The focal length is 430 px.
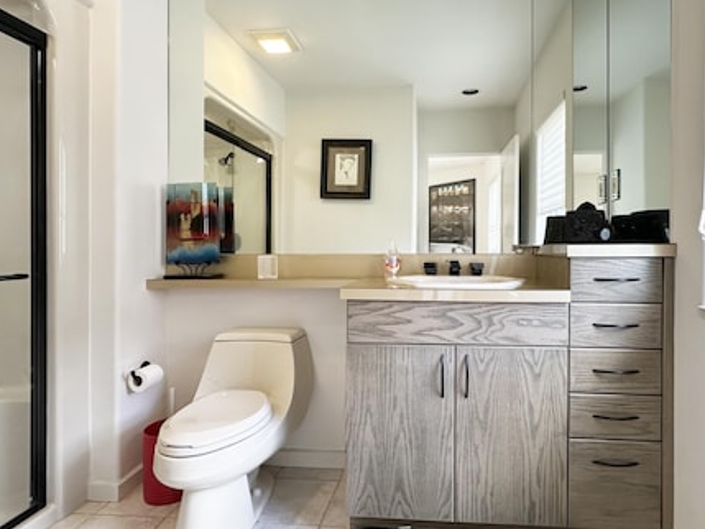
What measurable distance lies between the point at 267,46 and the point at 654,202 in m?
1.95

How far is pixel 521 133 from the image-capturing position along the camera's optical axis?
196 cm

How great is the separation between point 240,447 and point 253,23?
1.97 metres

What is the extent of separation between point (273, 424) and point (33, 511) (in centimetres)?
97

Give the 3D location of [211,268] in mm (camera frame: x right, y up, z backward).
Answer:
(-686, -13, -2311)

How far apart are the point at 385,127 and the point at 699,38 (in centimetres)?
132

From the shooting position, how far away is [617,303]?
1.37 meters

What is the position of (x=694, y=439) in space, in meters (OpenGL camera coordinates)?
(1.06, -0.54, -1.22)

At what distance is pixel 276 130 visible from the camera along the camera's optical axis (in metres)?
2.24

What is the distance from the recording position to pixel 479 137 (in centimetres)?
201

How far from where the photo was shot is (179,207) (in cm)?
222

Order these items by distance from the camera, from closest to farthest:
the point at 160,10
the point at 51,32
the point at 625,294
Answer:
the point at 625,294 → the point at 51,32 → the point at 160,10

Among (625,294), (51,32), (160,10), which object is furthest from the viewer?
(160,10)

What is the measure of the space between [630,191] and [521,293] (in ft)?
2.38

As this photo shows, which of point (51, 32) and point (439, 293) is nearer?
point (439, 293)

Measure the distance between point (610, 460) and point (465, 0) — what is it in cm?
205

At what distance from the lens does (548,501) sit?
145 centimetres

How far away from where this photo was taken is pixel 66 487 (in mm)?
1955

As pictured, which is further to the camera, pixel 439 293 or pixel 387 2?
pixel 387 2

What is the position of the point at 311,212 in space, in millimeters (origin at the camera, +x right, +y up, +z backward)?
(-186, 266, -2221)

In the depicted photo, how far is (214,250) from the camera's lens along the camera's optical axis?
2.22 m

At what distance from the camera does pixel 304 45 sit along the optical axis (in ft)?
7.22
